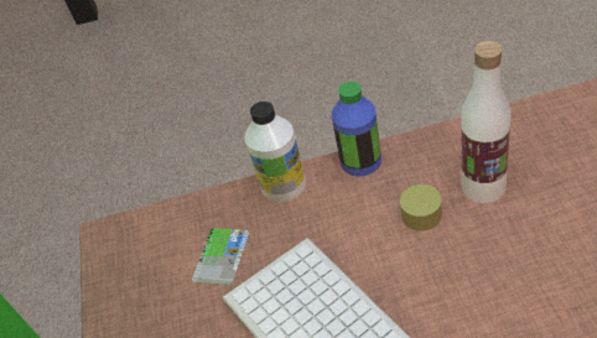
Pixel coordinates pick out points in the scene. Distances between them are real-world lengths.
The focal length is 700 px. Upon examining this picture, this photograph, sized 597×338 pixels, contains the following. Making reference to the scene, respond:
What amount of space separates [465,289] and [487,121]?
202 millimetres

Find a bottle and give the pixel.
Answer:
(486, 129)

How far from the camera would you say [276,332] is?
2.660ft

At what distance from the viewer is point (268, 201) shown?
97.5cm

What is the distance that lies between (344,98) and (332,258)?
0.671 feet

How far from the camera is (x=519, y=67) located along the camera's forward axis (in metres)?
2.396

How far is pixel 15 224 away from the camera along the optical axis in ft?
7.522

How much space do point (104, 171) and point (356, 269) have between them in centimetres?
167.8

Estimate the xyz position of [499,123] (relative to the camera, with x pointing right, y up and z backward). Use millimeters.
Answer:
(237, 54, -804)

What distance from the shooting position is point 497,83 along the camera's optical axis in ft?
2.555

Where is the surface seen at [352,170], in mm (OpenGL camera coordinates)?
(75, -2, -971)

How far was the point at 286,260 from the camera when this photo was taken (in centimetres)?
87.8

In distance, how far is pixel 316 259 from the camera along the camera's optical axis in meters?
0.871

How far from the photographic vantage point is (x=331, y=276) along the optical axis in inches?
33.44

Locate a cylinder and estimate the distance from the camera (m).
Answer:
(421, 207), 0.880 m
